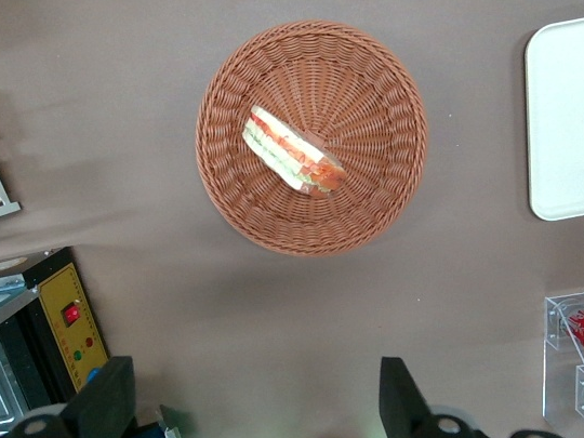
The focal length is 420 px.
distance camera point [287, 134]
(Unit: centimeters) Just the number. 49.5
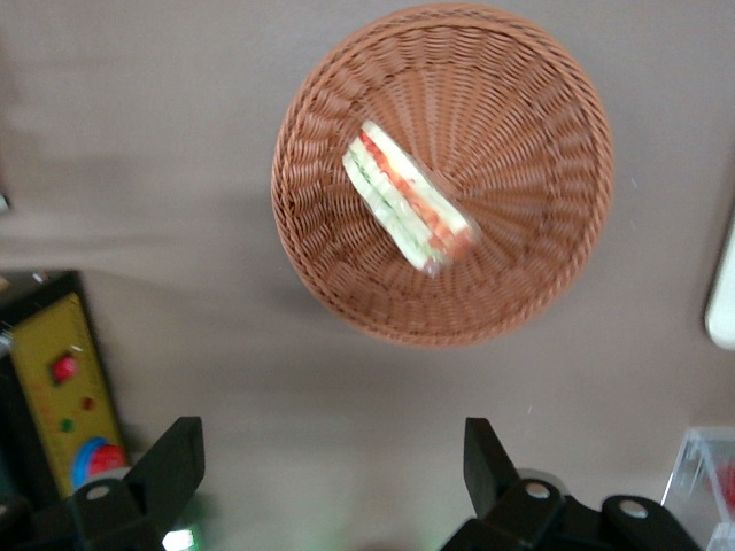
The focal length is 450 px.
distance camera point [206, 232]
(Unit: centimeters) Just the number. 45.3
